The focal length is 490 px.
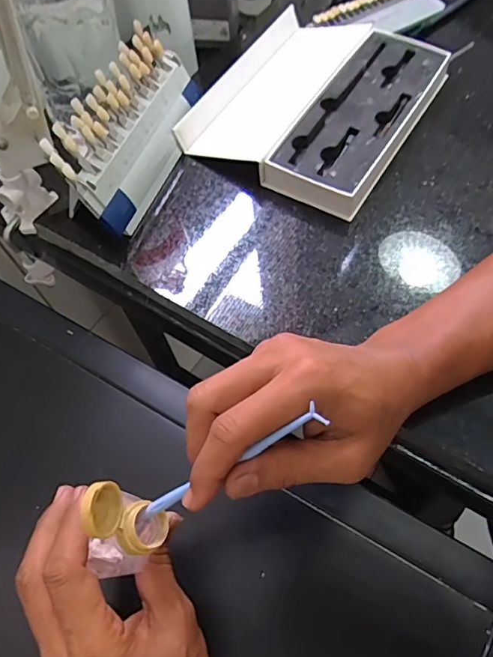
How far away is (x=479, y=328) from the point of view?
296 mm

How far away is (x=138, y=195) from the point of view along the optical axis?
0.43 m

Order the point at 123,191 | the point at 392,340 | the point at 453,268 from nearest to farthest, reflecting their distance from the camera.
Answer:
the point at 392,340 → the point at 453,268 → the point at 123,191

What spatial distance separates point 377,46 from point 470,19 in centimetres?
12.2

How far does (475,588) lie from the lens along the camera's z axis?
0.33m

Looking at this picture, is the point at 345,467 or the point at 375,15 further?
the point at 375,15

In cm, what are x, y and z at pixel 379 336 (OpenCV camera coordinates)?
(8.6, 0.6, 31.2)

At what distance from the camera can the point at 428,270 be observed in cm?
38.4

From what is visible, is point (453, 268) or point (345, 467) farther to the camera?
point (453, 268)

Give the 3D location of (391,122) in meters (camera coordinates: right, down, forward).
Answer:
(0.128, -0.178, 0.441)

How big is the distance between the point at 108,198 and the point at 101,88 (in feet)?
0.26

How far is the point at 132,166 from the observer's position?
1.407 feet

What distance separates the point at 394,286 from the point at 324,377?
6.59 inches

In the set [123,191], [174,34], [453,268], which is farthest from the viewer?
[174,34]

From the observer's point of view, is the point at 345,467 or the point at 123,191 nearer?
the point at 345,467

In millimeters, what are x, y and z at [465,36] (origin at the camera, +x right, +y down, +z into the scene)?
(229, -300, 526)

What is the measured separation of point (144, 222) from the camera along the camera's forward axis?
435 millimetres

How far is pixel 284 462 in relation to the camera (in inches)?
9.97

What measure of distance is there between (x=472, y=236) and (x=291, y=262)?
149 mm

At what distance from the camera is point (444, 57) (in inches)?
18.54

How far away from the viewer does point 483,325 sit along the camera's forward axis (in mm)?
296

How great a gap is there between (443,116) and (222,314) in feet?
0.94

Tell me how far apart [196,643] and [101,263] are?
11.66 inches
